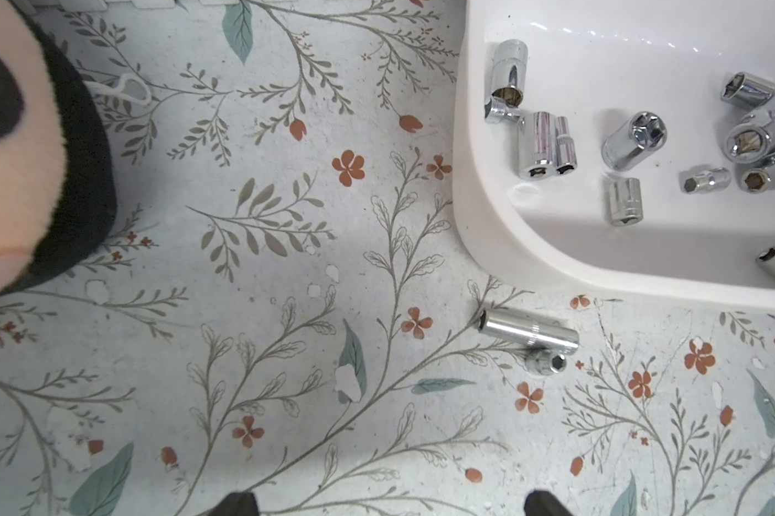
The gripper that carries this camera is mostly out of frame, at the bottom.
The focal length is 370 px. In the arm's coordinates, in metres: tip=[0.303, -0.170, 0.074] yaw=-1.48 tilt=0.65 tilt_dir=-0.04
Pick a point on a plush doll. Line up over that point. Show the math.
Plush doll: pixel (3, 157)
Where the gripper would land: (383, 453)
Gap right in the picture ~ -0.108 m
Gap up in the picture ~ 0.088 m
Picture right, in the arm's axes = (cos(yaw), sin(yaw)) = (cos(-1.48), sin(-1.48)) = (0.091, -0.996)
Picture up, in the arm's axes = (-sin(yaw), cos(yaw)) = (0.996, 0.091)
Move = gap right * picture right + gap up * picture up = -0.108 * (0.091, -0.996) + 0.088 * (0.996, 0.091) = (0.078, 0.116) m
Goal = tip + move = (0.303, -0.170) + (0.078, 0.116) = (0.381, -0.054) m
Distance to move = sqrt(0.078**2 + 0.116**2) = 0.140 m
Lined up to begin with (within 0.02 m)? 0.140 >= 0.02, so no
